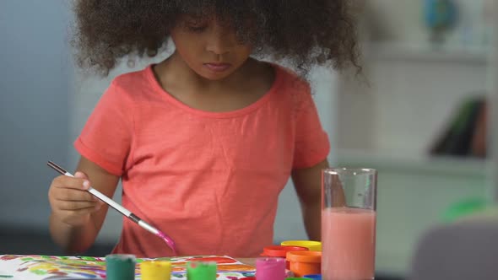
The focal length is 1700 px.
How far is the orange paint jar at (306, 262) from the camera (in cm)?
219.0
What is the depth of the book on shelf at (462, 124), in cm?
526.0
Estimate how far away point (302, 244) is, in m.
2.305
